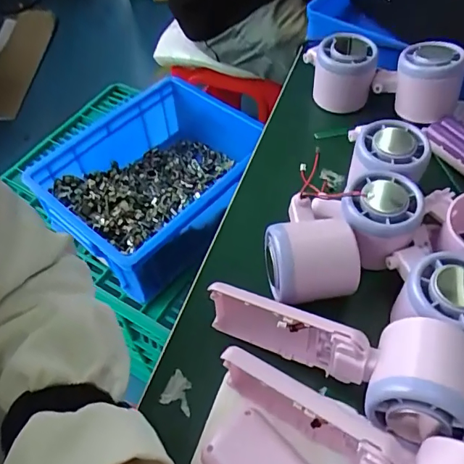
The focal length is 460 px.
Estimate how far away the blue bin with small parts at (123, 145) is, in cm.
78.4
